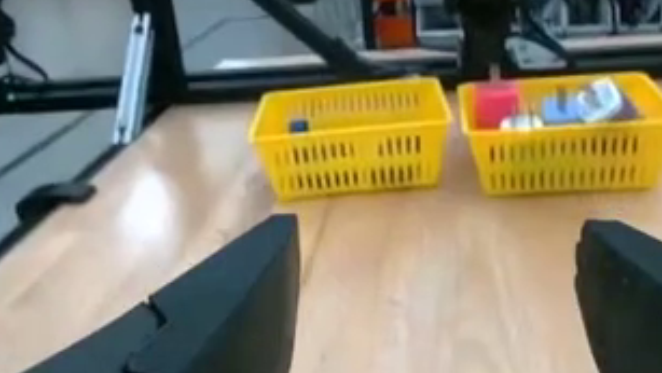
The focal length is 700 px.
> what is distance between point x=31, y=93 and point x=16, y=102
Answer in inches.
I get 0.8 in.
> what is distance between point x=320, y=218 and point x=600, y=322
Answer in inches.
I get 16.4 in.
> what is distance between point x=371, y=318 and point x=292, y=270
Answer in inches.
I get 12.0 in.
